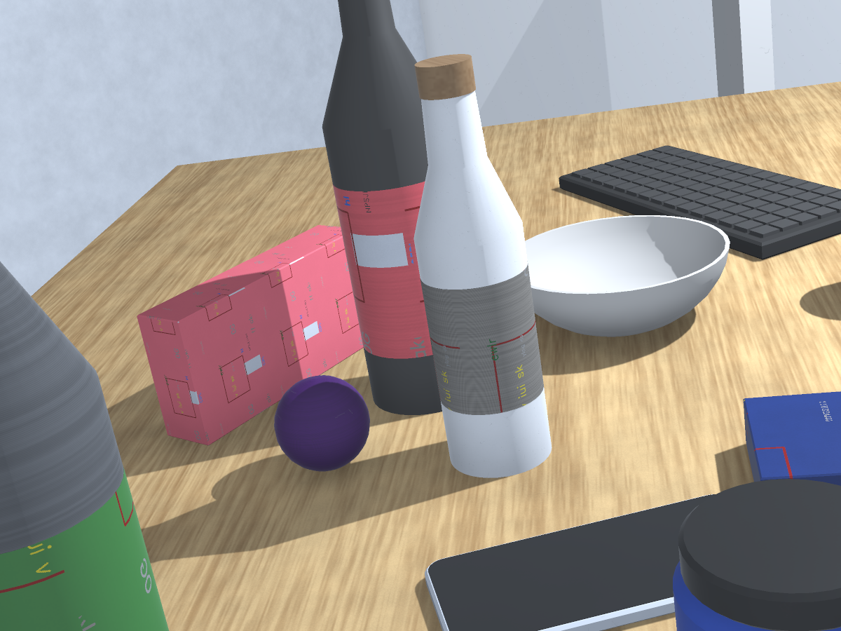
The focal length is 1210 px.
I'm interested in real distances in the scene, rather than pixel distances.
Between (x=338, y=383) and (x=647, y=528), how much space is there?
0.206 meters

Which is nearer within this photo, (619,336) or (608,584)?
(608,584)

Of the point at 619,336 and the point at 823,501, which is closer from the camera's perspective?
the point at 823,501

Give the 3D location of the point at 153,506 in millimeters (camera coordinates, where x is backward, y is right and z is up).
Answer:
(-718, -158, -113)

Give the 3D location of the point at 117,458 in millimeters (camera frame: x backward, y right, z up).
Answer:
(-420, -105, -49)

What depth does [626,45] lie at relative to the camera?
343.2cm

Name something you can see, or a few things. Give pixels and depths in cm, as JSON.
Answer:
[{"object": "keyboard", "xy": [715, 198], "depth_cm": 103.8}, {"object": "box", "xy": [251, 334], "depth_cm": 80.1}]

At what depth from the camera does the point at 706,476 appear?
2.141 feet

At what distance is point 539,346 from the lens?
84.7cm

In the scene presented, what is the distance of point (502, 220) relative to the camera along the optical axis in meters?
0.642

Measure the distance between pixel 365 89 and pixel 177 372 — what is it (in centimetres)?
21.7

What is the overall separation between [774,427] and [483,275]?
0.171m

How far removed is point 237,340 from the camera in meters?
0.792

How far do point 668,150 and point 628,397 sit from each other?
0.512m

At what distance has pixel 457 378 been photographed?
2.195ft

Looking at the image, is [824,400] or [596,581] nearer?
[596,581]

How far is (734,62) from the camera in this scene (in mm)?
1989

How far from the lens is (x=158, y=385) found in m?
0.789
